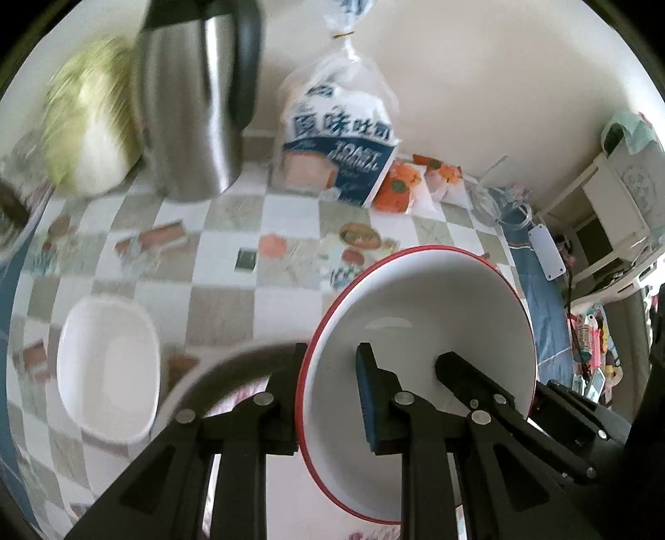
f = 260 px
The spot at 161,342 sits 199 mm from the camera.
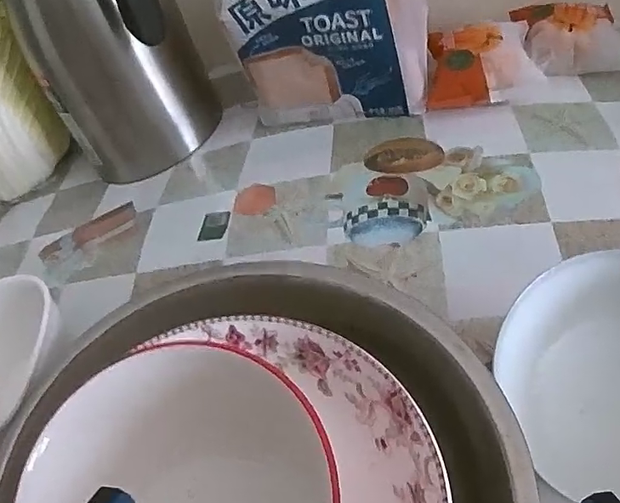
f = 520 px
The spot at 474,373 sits 174 mm from the camera.
